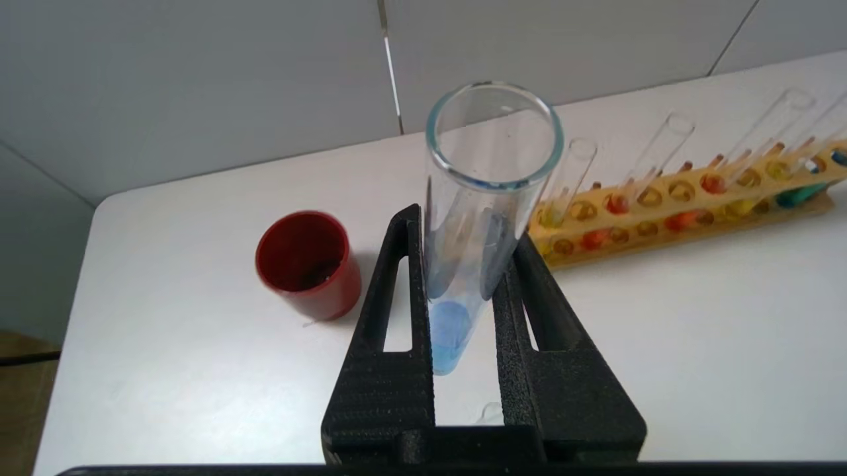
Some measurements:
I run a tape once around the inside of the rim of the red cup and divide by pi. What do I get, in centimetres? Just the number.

7.6

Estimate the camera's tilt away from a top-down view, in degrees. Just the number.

29

